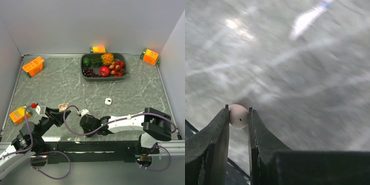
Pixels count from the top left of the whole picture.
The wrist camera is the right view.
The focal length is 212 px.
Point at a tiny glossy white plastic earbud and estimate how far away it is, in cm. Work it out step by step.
Pixel: (238, 114)
Endpoints: (238, 104), (238, 128)
Size in the image = 128 - 104 = 24 px
Actual size ≈ 1.7 cm
Depth = focal length × actual size / size in the image = 212 × 1.7 / 24 = 15.0 cm
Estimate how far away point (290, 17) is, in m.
0.13
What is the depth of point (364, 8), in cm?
11.7
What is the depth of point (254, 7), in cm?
13.1
